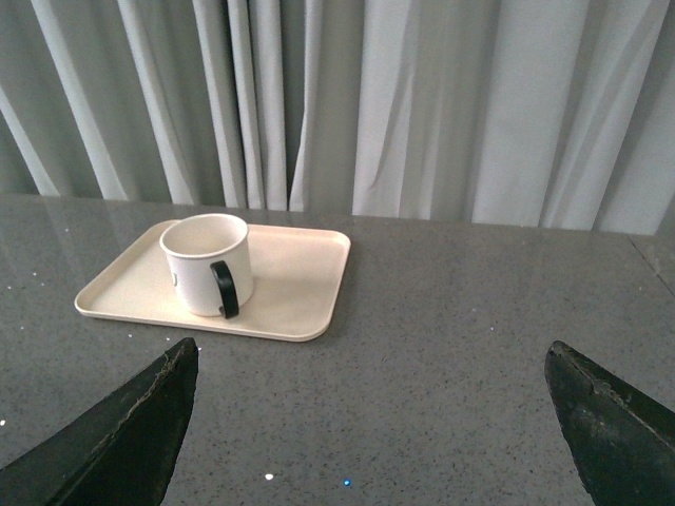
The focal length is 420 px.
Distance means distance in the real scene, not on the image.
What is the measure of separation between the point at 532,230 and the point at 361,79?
34.4cm

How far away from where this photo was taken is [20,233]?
0.647 m

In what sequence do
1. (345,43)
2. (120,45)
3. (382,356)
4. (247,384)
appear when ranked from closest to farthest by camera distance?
(247,384), (382,356), (345,43), (120,45)

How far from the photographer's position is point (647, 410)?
74 mm

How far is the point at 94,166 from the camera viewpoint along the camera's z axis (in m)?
0.720

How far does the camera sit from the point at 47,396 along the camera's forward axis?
385 millimetres

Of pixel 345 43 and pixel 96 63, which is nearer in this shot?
pixel 345 43

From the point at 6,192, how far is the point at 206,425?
722 millimetres

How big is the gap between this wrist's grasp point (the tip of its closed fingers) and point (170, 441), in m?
0.047

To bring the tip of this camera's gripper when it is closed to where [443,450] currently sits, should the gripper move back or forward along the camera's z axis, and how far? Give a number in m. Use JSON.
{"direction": "forward", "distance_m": 0.235}

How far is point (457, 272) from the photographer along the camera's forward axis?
55.1cm

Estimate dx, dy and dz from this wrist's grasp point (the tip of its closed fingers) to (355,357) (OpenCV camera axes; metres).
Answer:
(0.010, 0.078, 0.321)

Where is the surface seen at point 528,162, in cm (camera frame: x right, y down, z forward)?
(26.6, -13.3, 58.2)

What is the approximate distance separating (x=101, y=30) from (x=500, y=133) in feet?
1.961

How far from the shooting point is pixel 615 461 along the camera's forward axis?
3.05 inches

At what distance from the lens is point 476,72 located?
556 mm

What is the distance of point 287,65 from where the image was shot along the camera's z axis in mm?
585

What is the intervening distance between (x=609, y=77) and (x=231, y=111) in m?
0.501

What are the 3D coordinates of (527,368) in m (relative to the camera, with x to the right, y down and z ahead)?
(0.185, 0.108, 0.407)

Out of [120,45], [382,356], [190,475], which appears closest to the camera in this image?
[190,475]

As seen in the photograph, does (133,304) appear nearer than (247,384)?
No

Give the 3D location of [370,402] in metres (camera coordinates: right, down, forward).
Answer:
(0.029, 0.129, 0.376)

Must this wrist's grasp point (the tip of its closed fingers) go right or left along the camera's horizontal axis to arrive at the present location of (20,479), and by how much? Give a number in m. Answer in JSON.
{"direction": "left", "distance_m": 0.053}

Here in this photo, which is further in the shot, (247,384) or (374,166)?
(374,166)

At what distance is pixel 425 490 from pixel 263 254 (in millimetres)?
369

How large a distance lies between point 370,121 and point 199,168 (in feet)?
1.031

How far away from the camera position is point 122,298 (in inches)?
19.80
